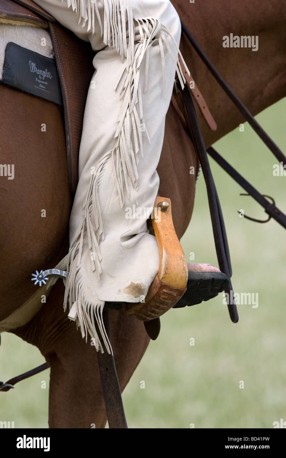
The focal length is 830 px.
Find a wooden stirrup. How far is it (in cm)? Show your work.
Pixel: (166, 271)
Edge pixels: (156, 317), (169, 199)
Size in pixels = √((169 − 156)² + (317 − 199)²) = 119 px
True size ≈ 19.5 cm
Depth = focal length × true size / size in pixels = 830 × 19.5 / 119 = 136.0 cm
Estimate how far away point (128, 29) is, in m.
1.340
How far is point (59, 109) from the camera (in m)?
1.331
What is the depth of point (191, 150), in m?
1.614
